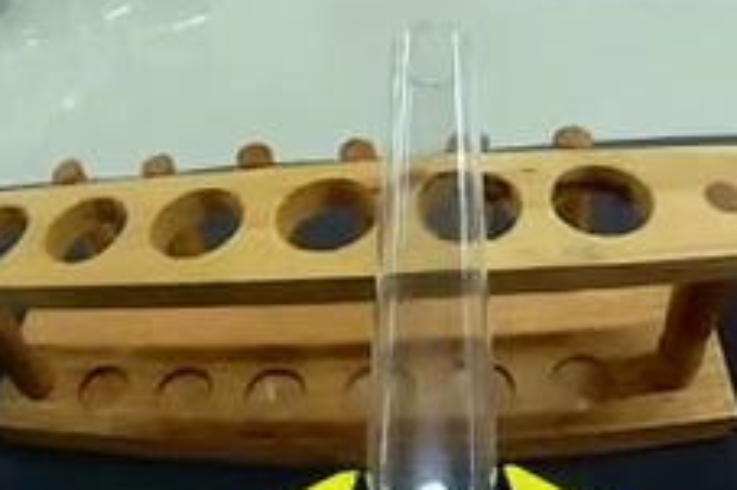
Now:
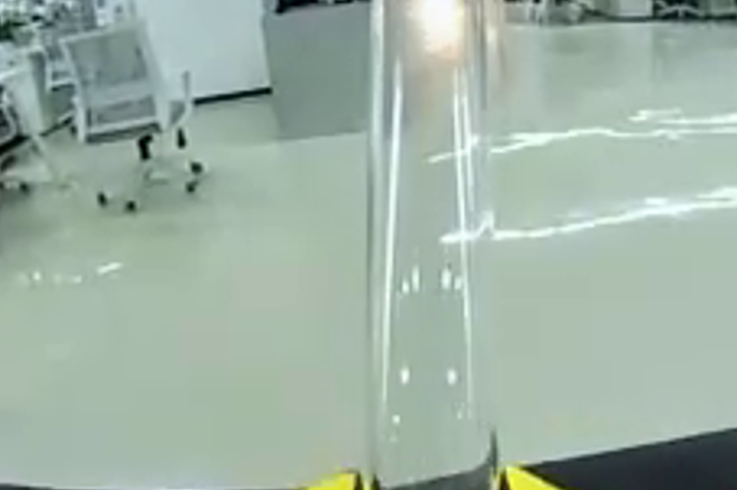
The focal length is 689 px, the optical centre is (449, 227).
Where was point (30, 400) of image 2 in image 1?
[35, 151]
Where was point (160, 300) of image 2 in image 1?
[170, 40]
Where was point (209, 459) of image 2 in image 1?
hidden
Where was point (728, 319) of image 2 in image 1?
out of view
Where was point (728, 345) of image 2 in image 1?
out of view
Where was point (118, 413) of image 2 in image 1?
[124, 155]
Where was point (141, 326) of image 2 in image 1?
[149, 67]
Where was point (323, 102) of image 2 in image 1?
out of view
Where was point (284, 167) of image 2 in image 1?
out of view
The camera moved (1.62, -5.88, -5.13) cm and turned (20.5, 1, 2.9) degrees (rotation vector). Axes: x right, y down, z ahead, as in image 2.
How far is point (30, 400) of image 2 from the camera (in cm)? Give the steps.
Match in image 1: (35, 151)
Lens distortion: too large to triangulate
Estimated depth ~ 171.8 cm
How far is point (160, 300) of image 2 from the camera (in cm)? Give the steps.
Match in image 1: (170, 40)
Lens distortion: too large to triangulate
Estimated depth ~ 227.5 cm
